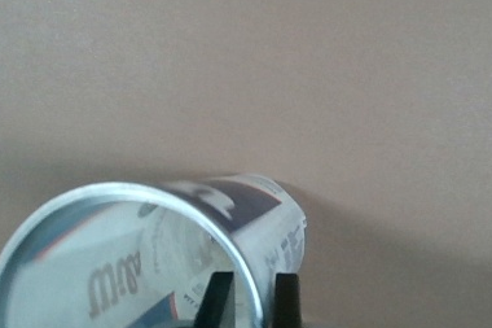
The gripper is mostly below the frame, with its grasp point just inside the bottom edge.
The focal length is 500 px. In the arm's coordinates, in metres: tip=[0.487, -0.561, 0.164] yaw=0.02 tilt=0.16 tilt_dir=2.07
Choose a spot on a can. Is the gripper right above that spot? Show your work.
Can: at (113, 262)
Where the gripper would land: (253, 322)
Offset right in the picture ≈ -0.064 m
Offset up in the picture ≈ 0.011 m
Picture right, in the arm's axes = (cos(yaw), sin(yaw)) = (cos(0.02), sin(0.02)) = (1.000, 0.020)
Picture up, in the arm's axes = (-sin(yaw), cos(yaw)) = (-0.020, 1.000)
Move = offset right × picture right + offset up × picture up = -0.064 × (1.000, 0.020) + 0.011 × (-0.020, 1.000) = (-0.064, 0.010) m
Goal = tip + move = (0.487, -0.561) + (-0.064, 0.010) = (0.423, -0.551) m
Distance to move = √((-0.064)² + 0.010²) = 0.065 m
Lined up (within 0.02 m)? 0.065 ≥ 0.02, so no
